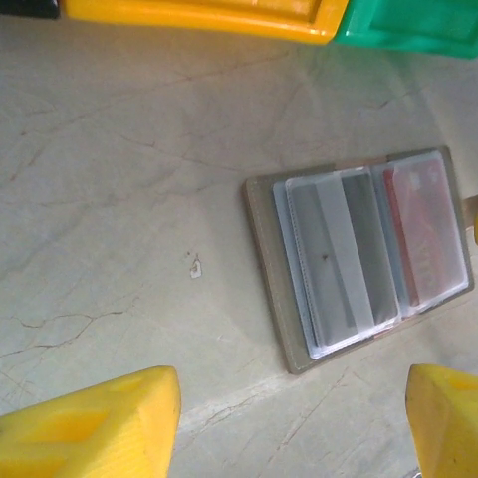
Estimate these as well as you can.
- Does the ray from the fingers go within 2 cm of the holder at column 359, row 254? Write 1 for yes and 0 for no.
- 0
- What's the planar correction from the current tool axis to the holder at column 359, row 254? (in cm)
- 3.9 cm right / 3.2 cm down
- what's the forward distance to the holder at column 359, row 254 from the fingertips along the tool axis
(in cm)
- 12.7 cm
